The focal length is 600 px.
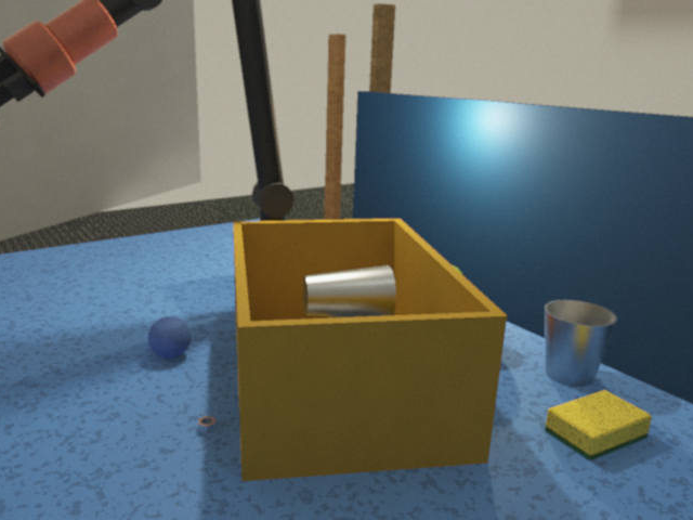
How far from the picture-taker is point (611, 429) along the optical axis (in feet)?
2.180

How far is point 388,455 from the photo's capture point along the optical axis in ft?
2.031

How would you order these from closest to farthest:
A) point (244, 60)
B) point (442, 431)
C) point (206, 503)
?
point (206, 503) < point (442, 431) < point (244, 60)

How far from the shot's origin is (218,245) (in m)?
1.351

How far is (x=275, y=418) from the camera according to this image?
1.904ft

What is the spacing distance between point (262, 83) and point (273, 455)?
21.13 inches

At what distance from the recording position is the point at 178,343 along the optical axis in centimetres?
80.8

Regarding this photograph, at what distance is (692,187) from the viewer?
3.326ft

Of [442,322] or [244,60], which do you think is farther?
[244,60]

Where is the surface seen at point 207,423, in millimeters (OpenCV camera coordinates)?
(-161, 189, 683)

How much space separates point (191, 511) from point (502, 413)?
387 mm

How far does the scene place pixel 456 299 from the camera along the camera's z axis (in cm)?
69.0

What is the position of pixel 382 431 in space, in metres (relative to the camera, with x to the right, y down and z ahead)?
(0.036, 0.174, 0.608)

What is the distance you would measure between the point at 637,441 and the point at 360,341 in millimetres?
360

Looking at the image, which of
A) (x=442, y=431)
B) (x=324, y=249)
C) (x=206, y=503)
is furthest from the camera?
(x=324, y=249)

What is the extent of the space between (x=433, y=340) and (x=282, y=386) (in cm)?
15.3

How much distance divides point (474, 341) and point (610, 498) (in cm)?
20.3

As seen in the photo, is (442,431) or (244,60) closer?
(442,431)

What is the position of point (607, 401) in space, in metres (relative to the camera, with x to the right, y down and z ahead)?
(0.304, 0.165, 0.720)

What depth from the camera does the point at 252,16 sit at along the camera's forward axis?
84.1 cm

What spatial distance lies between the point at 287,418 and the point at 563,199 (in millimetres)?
837

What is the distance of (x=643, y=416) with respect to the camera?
2.272 feet
